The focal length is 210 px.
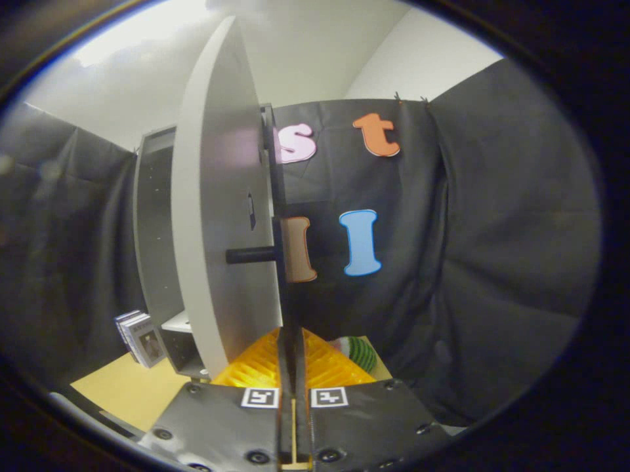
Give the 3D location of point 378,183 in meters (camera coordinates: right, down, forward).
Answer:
(0.275, -0.257, 0.876)

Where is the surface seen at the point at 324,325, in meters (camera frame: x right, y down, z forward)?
(0.051, 0.465, 0.901)

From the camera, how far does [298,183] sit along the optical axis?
930 millimetres

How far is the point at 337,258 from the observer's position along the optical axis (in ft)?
2.954

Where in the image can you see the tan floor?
[130,387]

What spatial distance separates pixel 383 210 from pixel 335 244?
0.263 m

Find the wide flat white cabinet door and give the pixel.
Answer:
(223, 196)

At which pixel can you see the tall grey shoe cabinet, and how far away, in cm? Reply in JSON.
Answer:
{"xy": [154, 223], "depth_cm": 44.8}

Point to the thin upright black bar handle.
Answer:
(276, 191)

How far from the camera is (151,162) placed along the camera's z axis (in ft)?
1.309

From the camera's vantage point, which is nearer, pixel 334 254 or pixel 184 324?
pixel 184 324

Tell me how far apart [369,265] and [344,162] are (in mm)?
520

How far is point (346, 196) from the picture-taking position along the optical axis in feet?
2.953

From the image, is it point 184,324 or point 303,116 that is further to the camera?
point 303,116

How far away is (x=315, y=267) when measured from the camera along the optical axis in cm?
91.6

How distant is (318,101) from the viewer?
90.6 cm

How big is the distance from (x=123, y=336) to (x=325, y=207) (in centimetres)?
105.8

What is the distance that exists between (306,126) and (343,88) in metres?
1.193

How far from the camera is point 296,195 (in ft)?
3.054

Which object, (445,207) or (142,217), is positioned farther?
(445,207)

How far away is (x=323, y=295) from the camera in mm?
906
